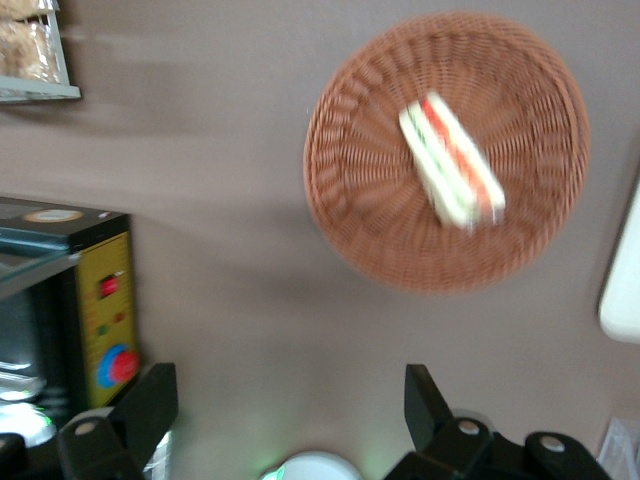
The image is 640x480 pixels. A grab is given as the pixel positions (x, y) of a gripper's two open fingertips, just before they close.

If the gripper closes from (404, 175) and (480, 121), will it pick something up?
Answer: Yes

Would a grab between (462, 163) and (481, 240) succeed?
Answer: No

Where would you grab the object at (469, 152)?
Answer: [[427, 214], [504, 157]]

